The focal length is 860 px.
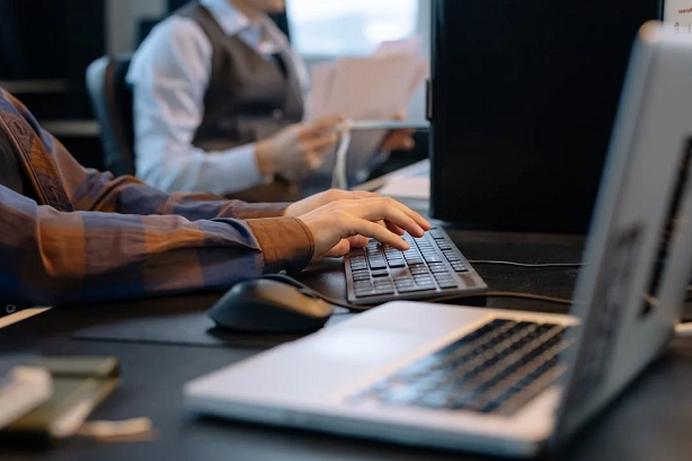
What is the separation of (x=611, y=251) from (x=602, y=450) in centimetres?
12

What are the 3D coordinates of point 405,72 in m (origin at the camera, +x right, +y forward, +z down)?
(0.14, 2.06, -0.38)

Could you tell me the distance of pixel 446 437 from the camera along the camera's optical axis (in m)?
0.46

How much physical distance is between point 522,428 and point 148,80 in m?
2.02

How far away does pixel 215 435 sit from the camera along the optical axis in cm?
50

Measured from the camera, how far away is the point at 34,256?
785 millimetres

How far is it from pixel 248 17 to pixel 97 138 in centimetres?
121

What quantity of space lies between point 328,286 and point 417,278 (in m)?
0.10

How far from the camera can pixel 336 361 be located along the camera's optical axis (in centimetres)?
57

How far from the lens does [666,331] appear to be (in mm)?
629

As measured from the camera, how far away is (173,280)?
85 centimetres

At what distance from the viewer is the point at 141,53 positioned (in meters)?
2.36

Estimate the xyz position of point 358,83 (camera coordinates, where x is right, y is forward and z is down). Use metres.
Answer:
(0.03, 2.09, -0.36)

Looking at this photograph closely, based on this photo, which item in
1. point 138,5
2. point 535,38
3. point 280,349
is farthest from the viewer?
point 138,5

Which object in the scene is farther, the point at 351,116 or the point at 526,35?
the point at 351,116

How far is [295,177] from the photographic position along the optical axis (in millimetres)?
2334

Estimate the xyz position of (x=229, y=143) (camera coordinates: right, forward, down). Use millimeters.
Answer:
(-340, 2495, -253)

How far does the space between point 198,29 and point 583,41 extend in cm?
144

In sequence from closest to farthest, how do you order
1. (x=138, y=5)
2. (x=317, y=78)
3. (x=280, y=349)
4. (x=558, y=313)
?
(x=280, y=349)
(x=558, y=313)
(x=317, y=78)
(x=138, y=5)

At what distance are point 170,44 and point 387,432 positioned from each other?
2016mm

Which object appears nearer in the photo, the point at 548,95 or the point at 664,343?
the point at 664,343

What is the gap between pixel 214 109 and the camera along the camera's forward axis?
2462 mm

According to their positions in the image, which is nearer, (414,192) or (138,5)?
(414,192)
